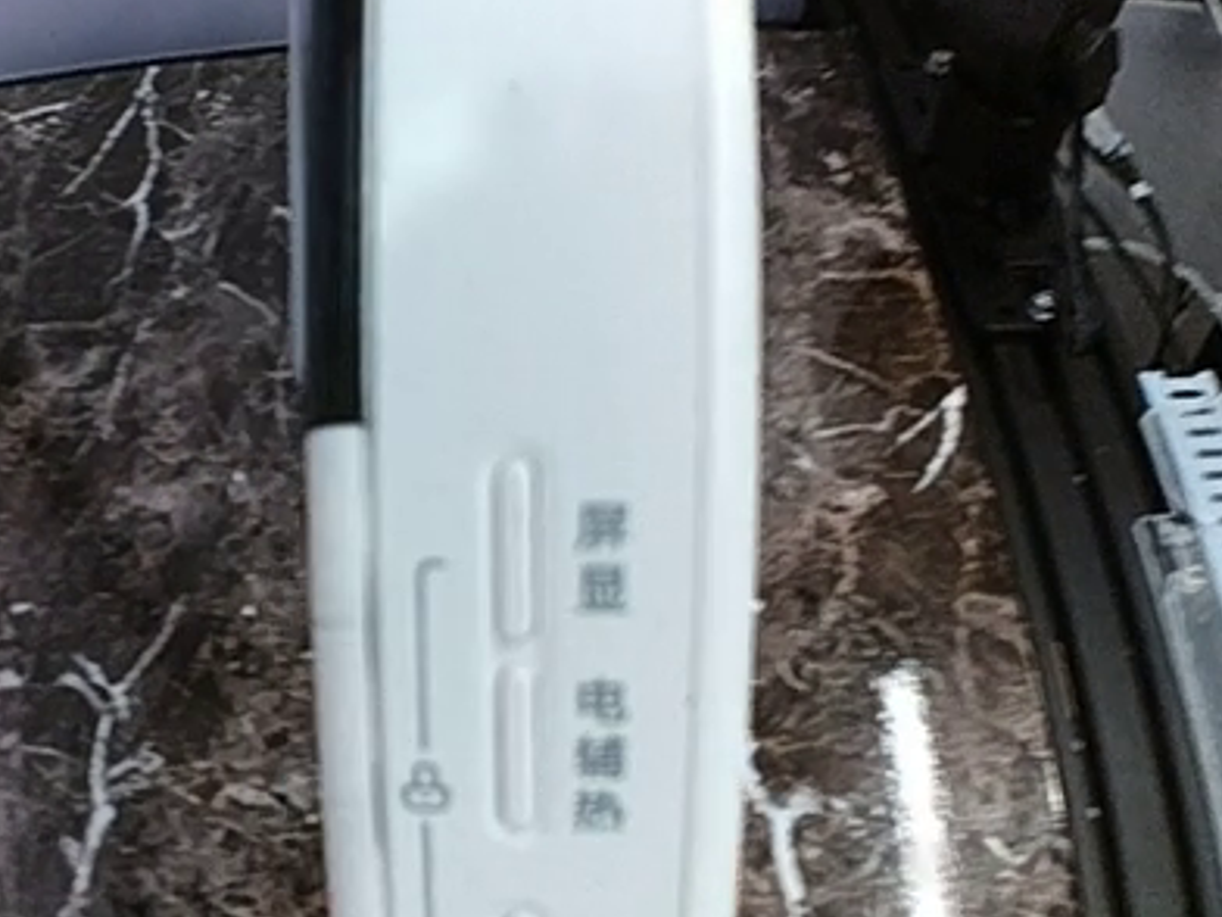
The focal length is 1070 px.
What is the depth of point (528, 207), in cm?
5.5
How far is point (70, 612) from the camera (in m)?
0.38
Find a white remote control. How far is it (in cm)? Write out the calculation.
Location: (525, 113)
Endpoints: (310, 392), (755, 392)
Apparent size = 755 - 310 = 445 px
True size ~ 2.4 cm
Distance from the camera = focal length * true size / apparent size = 1070 * 2.4 / 445 = 5.8 cm
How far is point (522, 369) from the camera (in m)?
0.06
